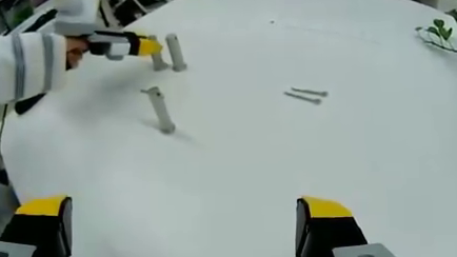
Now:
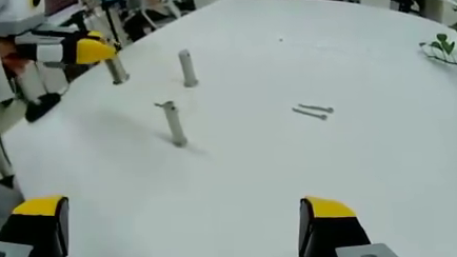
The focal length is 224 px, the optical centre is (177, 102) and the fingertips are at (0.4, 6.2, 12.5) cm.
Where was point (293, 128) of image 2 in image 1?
[285, 114]
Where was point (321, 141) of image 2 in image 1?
[315, 127]
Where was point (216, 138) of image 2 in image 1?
[205, 124]
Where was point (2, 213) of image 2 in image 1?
out of view
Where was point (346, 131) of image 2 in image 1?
[340, 116]
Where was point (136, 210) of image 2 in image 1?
[126, 201]
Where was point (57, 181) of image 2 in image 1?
[50, 175]
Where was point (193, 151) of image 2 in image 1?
[182, 138]
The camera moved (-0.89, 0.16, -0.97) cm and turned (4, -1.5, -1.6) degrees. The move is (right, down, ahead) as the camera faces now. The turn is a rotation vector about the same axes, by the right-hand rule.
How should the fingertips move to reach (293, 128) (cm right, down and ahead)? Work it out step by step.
In image 1: (285, 114)
Lens distortion: too large to triangulate
Depth ≈ 25.7 cm
Right of the camera ≈ 14.8 cm
Down from the camera ≈ 3.4 cm
From the fingertips = (right, down, depth) - fingertips = (14.8, 3.4, 25.7) - (0.4, 6.2, 12.5) = (14.4, -2.8, 13.2) cm
If I closed now, would that point be between the fingertips? no
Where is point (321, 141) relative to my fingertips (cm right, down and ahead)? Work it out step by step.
In image 1: (315, 127)
Lens distortion: too large to triangulate
Depth ≈ 22.5 cm
Right of the camera ≈ 17.3 cm
Down from the camera ≈ 4.7 cm
From the fingertips = (right, down, depth) - fingertips = (17.3, 4.7, 22.5) - (0.4, 6.2, 12.5) = (16.9, -1.5, 10.0) cm
If I closed now, would that point be between the fingertips? no
